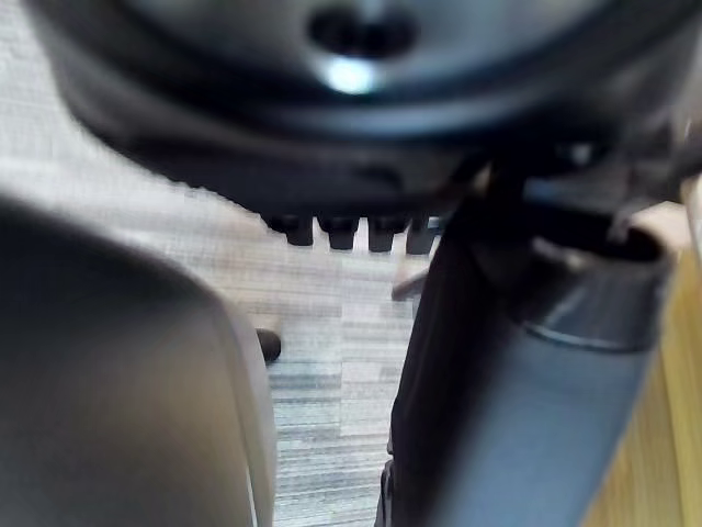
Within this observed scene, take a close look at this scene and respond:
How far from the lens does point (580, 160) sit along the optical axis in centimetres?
4.2

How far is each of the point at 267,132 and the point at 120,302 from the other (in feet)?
0.166

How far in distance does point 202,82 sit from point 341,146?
1.7 cm

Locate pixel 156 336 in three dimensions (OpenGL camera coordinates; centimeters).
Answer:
(-4.6, -1.2, -7.2)

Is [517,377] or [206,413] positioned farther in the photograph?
[206,413]

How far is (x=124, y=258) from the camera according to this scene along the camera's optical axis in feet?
0.239

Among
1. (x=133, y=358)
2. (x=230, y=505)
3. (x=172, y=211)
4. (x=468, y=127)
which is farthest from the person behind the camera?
(x=172, y=211)

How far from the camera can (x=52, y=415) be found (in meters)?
0.046

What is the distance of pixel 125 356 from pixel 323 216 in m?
0.044

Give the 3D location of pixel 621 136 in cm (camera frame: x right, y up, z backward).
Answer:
(3.3, 1.8, -4.1)

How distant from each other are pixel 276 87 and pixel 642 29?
0.040 m

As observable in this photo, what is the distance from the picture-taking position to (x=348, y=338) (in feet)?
1.797

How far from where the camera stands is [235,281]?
0.513 meters

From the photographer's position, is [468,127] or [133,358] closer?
[468,127]

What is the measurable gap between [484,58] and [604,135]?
0.019 meters

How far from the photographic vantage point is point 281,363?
1.679 ft

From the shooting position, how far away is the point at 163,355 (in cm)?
7.2

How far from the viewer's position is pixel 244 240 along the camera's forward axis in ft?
1.732

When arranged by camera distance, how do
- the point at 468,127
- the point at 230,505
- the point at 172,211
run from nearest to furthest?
the point at 468,127
the point at 230,505
the point at 172,211

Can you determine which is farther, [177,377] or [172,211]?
[172,211]

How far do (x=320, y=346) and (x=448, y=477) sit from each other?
1.622 feet

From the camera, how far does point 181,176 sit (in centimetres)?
5.2

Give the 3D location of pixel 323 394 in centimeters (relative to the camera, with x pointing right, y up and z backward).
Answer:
(-6.7, -18.2, -52.1)
